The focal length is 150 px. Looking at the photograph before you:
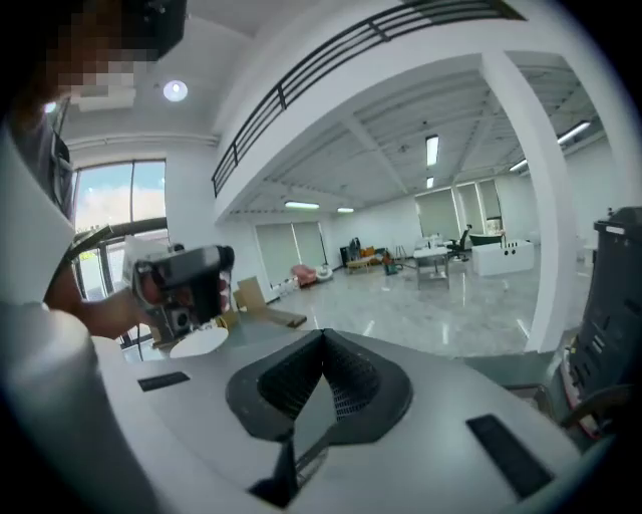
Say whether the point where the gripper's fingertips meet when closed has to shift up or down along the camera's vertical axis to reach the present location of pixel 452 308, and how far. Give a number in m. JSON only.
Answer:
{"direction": "down", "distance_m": 0.819}

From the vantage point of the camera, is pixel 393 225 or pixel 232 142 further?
pixel 393 225

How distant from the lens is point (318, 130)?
1.364 meters

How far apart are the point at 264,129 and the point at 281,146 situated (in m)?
0.888

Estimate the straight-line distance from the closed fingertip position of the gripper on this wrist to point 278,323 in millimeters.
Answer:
2905

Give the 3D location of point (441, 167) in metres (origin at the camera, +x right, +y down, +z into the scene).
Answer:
(3.408, -2.552, 3.250)

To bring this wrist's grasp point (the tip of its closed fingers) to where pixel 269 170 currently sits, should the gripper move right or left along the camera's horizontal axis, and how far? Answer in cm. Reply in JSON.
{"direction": "left", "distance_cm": 74.3}

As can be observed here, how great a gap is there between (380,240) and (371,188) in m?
2.763

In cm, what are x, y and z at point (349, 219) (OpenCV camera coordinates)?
(137.3, -184.8, 720.2)

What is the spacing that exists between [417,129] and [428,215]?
4562mm

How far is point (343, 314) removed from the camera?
3.017 metres

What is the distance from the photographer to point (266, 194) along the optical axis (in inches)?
132.13

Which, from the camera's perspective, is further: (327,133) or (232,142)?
(232,142)

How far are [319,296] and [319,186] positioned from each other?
120.00 inches

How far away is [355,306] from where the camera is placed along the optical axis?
10.631 feet

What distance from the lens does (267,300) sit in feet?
15.025

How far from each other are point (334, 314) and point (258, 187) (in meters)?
3.068

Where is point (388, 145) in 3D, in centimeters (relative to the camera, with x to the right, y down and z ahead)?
(114.3, -190.7, 211.1)

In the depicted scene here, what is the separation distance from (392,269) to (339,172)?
3.506 metres

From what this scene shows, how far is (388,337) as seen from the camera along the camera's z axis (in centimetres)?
195.4

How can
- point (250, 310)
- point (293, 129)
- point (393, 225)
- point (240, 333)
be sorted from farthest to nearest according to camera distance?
point (393, 225), point (250, 310), point (240, 333), point (293, 129)

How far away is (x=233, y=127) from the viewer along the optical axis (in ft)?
8.585

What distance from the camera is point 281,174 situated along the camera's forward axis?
8.652 ft

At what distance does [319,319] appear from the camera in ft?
9.851

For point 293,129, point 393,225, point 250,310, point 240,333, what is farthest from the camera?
point 393,225

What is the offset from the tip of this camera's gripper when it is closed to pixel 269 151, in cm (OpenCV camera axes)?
(-67.3, -144.2, 158.5)

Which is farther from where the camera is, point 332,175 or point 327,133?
point 332,175
